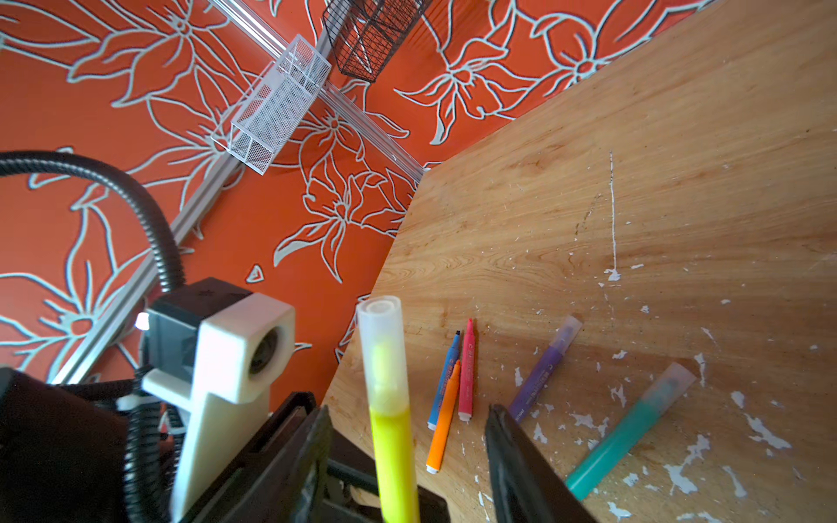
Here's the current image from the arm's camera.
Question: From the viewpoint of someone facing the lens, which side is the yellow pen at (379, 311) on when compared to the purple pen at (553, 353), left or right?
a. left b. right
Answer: b. right

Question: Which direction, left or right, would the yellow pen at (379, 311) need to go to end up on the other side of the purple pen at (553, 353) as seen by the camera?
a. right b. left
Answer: a. right

